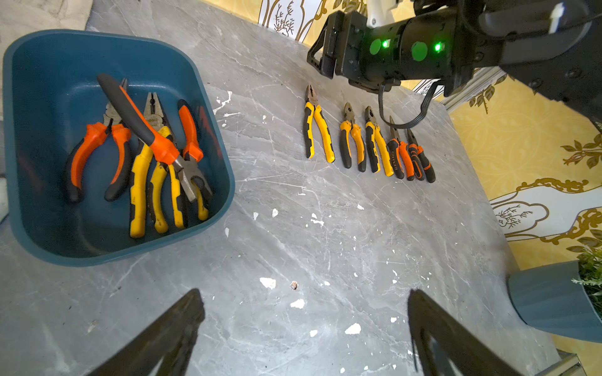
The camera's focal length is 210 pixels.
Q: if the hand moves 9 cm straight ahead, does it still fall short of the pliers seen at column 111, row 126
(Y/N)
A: Y
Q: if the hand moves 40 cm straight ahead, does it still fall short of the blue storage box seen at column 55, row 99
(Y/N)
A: N
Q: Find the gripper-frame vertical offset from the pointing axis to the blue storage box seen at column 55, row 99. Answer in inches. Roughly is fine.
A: Up by 2 in
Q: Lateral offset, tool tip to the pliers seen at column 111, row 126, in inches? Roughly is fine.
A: Left by 9 in
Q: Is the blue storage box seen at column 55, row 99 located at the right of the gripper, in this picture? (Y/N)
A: N
